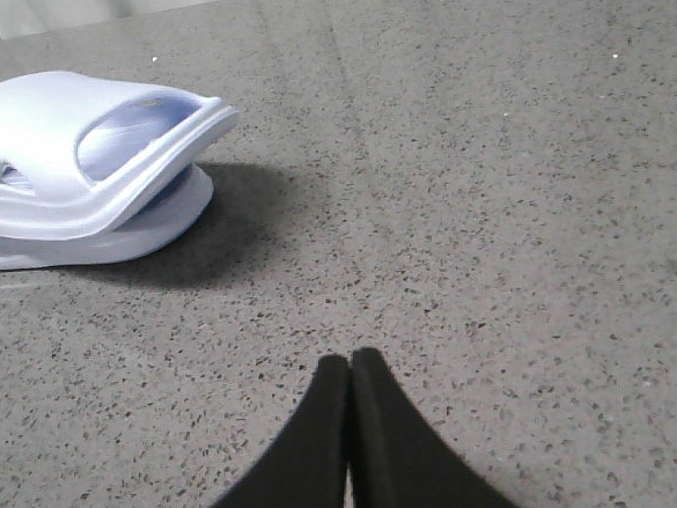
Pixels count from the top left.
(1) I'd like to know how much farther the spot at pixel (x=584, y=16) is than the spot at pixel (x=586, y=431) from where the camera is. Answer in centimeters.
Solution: 18.5 cm
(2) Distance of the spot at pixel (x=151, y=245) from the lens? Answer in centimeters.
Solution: 29.4 cm
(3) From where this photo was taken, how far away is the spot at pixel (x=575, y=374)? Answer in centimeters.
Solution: 19.4 cm
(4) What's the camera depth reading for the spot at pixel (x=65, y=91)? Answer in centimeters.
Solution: 27.1 cm
